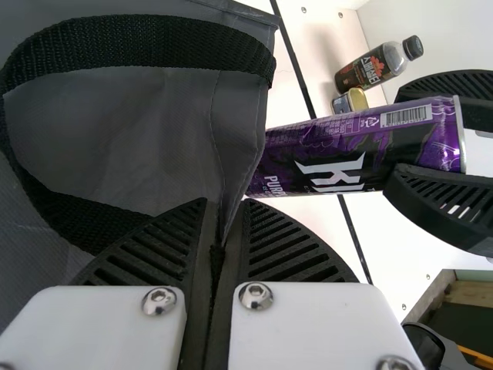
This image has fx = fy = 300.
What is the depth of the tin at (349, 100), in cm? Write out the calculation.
Real size: about 6.4 cm
Edge pixels: (332, 103), (366, 98)
Size in pixels = sqrt((366 - 332)^2 + (103 - 98)^2) = 34 px
Distance from the camera = focal length * real size / size in pixels = 300 * 6.4 / 34 = 56.5 cm
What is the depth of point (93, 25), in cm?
16.1
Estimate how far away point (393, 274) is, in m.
0.64
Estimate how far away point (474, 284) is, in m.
2.09
